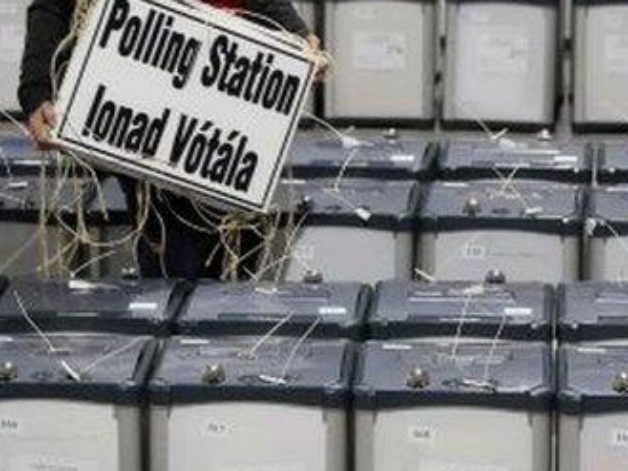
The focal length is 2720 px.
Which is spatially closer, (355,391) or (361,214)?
(355,391)

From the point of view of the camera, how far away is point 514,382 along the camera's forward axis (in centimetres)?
763

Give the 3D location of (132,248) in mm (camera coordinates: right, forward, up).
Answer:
(-652, 9878, -49)

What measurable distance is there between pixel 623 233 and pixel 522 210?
1.24 ft

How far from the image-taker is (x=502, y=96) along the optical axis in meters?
15.0

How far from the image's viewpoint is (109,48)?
911cm

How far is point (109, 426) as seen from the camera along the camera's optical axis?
769 centimetres

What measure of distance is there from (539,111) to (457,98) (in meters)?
0.46

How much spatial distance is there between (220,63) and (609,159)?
2.21m

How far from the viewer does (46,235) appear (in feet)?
32.4

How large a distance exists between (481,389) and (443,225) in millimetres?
2264

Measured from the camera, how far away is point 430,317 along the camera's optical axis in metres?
8.31

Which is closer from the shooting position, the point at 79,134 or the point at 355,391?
the point at 355,391

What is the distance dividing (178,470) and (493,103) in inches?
299

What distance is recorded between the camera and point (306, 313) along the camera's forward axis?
27.4ft

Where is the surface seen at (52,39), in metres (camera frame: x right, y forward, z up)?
(-0.91, 9.56, 0.68)

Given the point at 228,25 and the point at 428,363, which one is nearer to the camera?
the point at 428,363

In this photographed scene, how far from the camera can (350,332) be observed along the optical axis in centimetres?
827

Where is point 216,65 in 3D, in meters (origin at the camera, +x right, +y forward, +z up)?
(-0.32, 9.17, 0.57)

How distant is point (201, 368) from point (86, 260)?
2268mm

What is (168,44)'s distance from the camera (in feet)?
29.9
